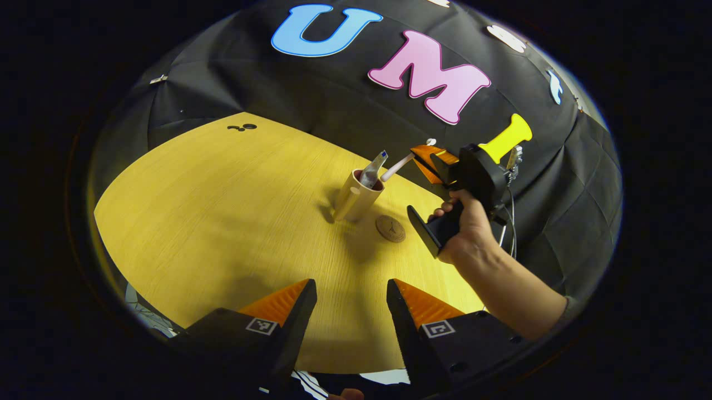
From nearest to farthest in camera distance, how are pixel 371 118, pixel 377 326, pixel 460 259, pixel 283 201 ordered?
pixel 460 259, pixel 377 326, pixel 283 201, pixel 371 118

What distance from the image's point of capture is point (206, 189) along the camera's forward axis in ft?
0.851

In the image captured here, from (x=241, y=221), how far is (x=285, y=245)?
0.303 ft

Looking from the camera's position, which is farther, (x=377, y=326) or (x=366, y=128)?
(x=366, y=128)

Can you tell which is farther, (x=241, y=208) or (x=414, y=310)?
(x=241, y=208)

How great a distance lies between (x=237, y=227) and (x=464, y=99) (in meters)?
0.732

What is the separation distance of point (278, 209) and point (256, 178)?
110mm

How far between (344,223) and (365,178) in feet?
0.389

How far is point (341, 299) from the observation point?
0.241 metres

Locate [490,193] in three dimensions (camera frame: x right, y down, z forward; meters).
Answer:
(0.169, -0.015, 0.176)

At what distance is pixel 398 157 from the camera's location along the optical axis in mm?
645

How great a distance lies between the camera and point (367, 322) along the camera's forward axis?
0.735 feet

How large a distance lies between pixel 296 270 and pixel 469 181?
0.975 feet

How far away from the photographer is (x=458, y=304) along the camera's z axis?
13.88 inches

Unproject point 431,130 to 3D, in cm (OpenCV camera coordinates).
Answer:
(26.6, -29.3, 53.4)

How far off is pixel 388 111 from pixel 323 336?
65.5 cm

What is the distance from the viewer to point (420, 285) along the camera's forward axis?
33.4 cm

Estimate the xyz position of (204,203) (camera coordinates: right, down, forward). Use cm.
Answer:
(-27.5, -0.2, 24.0)

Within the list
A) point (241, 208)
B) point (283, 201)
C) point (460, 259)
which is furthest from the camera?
point (283, 201)

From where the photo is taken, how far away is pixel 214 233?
0.713 ft

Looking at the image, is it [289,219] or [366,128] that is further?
[366,128]

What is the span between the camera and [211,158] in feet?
1.045

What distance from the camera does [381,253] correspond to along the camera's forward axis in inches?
14.07
